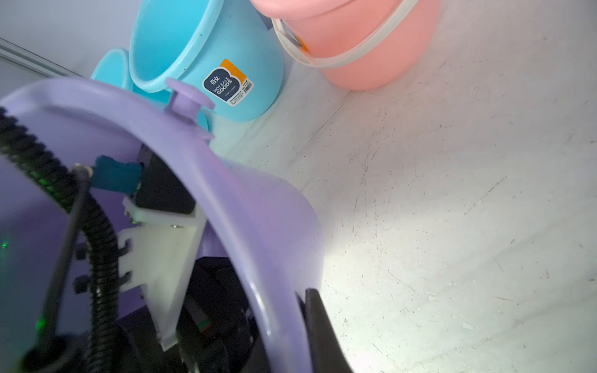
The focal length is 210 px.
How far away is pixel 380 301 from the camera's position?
0.263 m

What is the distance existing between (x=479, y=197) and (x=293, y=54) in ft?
0.887

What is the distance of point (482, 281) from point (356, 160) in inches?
7.41

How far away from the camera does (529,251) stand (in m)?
0.207

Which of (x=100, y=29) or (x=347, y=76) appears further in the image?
(x=100, y=29)

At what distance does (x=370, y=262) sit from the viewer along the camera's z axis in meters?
0.276

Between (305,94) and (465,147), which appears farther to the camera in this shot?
(305,94)

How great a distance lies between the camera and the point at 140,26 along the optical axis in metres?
0.347

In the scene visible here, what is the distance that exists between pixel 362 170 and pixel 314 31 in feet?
0.570

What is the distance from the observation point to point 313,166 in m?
0.342

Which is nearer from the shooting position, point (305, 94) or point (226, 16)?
point (226, 16)

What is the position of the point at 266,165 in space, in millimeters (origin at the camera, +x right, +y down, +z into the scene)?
(-54, -30, 394)

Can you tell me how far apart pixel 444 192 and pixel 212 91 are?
0.348m

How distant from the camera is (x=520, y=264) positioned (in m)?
0.209

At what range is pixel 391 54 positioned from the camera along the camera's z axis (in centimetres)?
24.8

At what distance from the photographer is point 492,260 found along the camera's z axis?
0.719 feet

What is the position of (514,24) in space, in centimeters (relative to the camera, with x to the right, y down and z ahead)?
(25.8, -17.4, 24.4)
